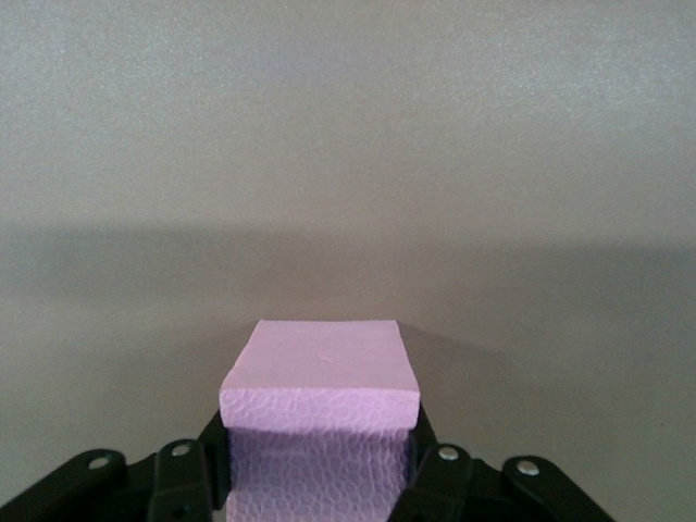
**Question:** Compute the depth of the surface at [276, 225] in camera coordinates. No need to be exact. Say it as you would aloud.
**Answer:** one hundred sixty-eight millimetres

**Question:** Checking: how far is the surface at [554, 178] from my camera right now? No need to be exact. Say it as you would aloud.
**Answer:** one hundred sixty-three millimetres

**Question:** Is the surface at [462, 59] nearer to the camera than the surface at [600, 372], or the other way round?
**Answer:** the surface at [462, 59]

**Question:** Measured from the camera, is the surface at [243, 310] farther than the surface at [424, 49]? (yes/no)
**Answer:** yes

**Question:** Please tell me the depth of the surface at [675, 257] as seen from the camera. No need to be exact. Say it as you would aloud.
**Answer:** one hundred sixty-nine millimetres

